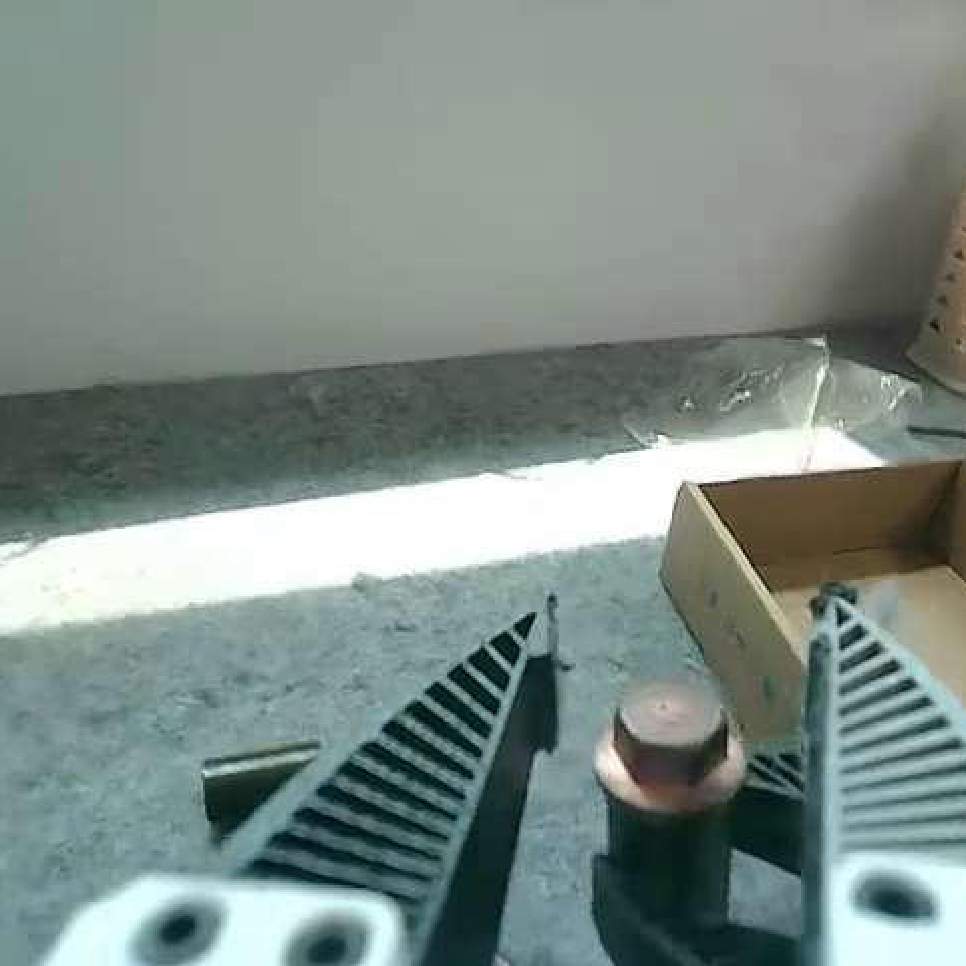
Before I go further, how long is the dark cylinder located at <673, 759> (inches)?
close to 1.2in
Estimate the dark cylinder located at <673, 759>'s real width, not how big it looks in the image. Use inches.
I'd estimate 0.6in.
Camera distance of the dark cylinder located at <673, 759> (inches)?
It's 4.7in away.
